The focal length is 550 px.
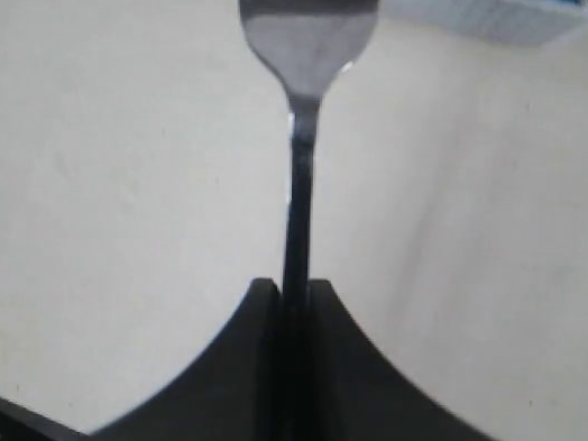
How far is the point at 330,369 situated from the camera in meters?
0.082

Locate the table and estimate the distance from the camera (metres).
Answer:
[86, 158], 0.383 metres

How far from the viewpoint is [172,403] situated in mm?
70

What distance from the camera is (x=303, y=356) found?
4.03 inches

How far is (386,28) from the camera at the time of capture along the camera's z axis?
0.358 metres

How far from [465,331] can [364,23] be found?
28.3cm

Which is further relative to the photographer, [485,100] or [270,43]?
[485,100]

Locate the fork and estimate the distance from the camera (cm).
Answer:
(308, 11), 10.8 cm

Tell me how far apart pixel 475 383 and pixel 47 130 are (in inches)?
13.00

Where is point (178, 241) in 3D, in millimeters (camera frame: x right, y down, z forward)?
(-78, 14, 376)

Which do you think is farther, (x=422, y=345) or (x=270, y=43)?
(x=422, y=345)

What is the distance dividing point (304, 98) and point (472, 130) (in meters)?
0.267

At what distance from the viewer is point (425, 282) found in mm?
358

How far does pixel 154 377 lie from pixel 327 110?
0.213 m

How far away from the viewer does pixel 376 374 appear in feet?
0.267

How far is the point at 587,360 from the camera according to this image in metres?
0.345

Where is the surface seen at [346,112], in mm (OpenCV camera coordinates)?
(35, -71, 363)

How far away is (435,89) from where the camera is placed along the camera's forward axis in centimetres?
35.6
